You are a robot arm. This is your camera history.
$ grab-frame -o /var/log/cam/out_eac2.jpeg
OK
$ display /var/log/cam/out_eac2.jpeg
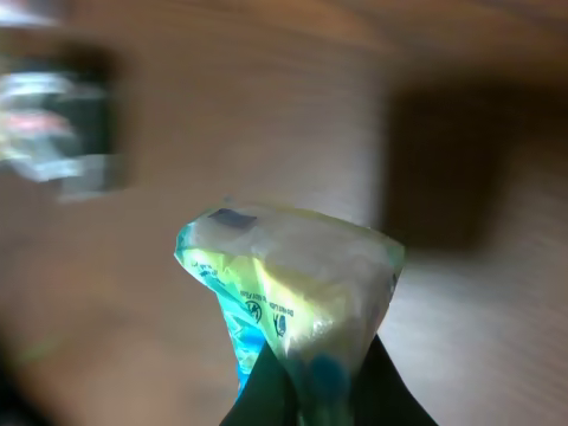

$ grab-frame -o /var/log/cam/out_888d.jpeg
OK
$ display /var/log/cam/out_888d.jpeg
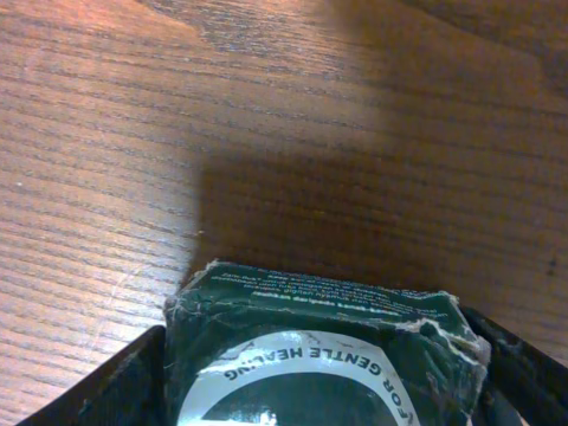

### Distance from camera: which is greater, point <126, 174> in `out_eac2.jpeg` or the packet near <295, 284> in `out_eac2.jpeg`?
point <126, 174> in `out_eac2.jpeg`

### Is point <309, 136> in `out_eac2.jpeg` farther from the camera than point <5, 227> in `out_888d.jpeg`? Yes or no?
Yes

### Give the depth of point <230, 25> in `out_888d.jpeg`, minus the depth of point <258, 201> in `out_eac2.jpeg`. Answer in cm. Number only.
-9.2

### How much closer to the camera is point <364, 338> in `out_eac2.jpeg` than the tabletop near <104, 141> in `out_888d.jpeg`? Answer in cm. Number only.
2.7

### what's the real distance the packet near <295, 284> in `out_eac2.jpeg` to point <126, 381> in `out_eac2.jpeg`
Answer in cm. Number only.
29.7

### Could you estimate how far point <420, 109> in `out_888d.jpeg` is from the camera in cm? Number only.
9.1

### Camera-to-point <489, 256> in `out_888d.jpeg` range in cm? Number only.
9.3

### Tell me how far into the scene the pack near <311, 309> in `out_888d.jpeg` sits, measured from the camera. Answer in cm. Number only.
8.0

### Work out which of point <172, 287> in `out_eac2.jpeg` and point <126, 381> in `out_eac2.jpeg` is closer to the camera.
point <172, 287> in `out_eac2.jpeg`

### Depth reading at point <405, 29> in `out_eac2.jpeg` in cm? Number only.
12.8

